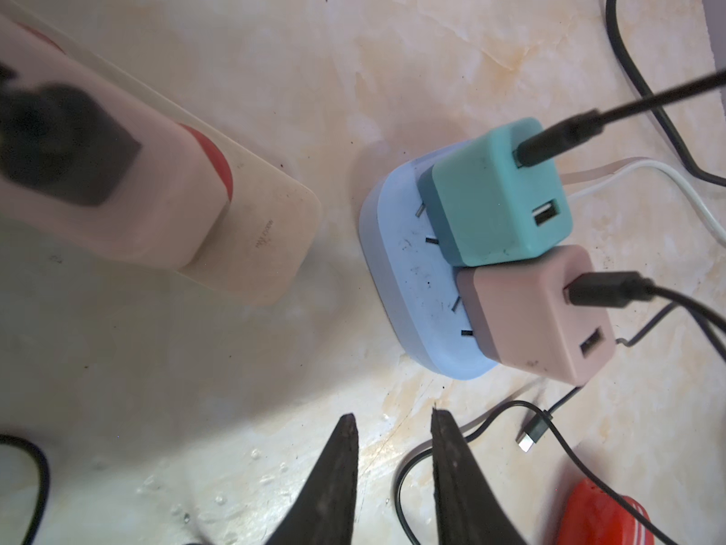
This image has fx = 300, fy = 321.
**At what distance from the camera does the teal adapter at 495,198 appear? A rough figure will do.**
Somewhere near 9cm.

**Which of the two, the loose plug at 533,432 or the spot at 661,365, is further from the camera?**
The spot at 661,365 is farther.

**From the camera's point of view, which is nearer: the blue power cube at 399,264 or the stiff USB plug at 606,289?**
The stiff USB plug is nearer the lens.

**Which of the spot at 586,469 and the pink adapter at 536,325 is at the greater distance from the camera?**
the spot at 586,469

**Can you tell how far the spot at 571,501 is from the camera? A rough figure will do.**
Its depth is about 18cm.

**Compute the norm of the vector from the stiff USB plug at 606,289 to the pink adapter at 536,325. A rough figure will do.**
It comes to 2cm.

**If I'm looking through this camera, how far away is the spot at 375,123? A rough figure will do.**
It's 16cm away.

**Depth reading at the spot at 207,294? A rough figure will do.**
Close to 13cm.

